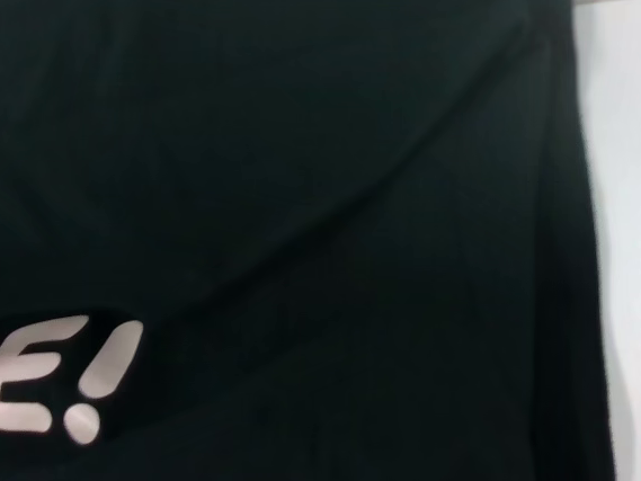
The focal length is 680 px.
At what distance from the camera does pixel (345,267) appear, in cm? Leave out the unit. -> 24.7
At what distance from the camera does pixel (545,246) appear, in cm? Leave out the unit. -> 23.1
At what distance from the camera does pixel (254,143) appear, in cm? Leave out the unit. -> 28.4
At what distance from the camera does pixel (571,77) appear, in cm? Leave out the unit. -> 25.9
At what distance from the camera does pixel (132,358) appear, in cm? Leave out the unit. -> 24.7
